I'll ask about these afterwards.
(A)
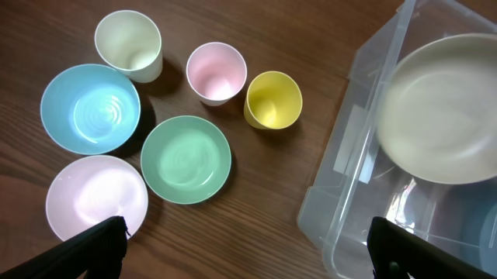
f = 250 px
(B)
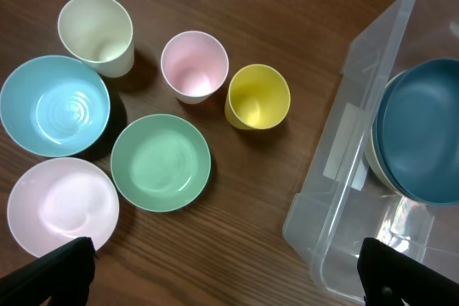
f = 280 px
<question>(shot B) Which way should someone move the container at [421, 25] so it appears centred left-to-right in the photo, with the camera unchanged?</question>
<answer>Left.</answer>
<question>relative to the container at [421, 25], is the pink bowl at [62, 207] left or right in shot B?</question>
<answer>Left.</answer>
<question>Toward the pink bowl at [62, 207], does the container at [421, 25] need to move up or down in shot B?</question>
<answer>Down.</answer>
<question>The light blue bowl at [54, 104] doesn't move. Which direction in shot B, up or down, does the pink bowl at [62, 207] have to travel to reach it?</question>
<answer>Up.</answer>
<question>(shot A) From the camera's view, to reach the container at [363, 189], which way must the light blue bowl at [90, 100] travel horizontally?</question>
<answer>Right.</answer>
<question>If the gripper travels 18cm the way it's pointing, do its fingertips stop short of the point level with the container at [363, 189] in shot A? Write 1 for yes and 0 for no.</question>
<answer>1</answer>
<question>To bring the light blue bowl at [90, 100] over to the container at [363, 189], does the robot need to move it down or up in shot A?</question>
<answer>Down.</answer>
